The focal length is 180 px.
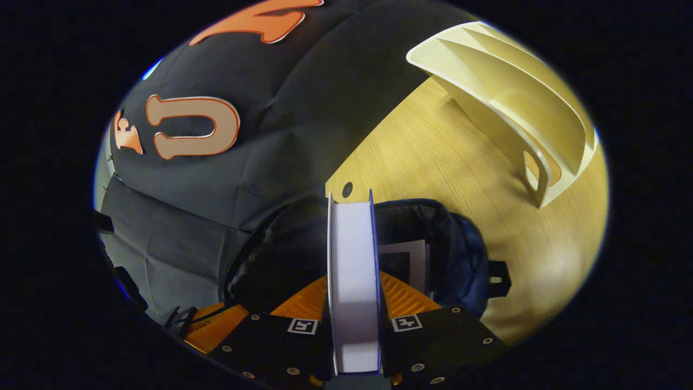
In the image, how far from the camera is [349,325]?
8.9cm

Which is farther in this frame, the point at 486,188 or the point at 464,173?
the point at 464,173

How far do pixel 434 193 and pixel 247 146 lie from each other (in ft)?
1.69

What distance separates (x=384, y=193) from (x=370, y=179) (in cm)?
8.3

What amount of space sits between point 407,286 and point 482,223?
0.19 metres

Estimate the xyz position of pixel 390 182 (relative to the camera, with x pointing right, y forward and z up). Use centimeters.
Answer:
(10.4, 40.3, 4.5)

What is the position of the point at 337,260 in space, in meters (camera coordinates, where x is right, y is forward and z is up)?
(-0.007, 0.120, -0.051)

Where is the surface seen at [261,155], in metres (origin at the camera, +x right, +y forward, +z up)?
(-0.269, 0.486, 0.158)

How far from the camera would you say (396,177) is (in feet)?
1.28

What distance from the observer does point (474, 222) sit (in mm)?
214

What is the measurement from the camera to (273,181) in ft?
1.95

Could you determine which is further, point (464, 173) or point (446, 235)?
point (464, 173)

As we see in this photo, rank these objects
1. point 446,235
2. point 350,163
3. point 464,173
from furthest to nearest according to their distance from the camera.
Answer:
point 350,163 → point 464,173 → point 446,235

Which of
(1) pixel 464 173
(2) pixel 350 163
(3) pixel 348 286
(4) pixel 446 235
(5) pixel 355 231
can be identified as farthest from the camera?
(2) pixel 350 163

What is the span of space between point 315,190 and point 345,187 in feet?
0.63

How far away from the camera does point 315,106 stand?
0.39 m

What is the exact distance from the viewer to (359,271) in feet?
0.38

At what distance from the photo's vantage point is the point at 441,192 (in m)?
0.28

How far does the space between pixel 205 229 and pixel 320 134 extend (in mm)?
639

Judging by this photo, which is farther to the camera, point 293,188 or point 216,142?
point 293,188

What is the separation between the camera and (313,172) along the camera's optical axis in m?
0.63

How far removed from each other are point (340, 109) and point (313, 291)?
46.6 cm

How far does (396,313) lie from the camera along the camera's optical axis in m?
0.07
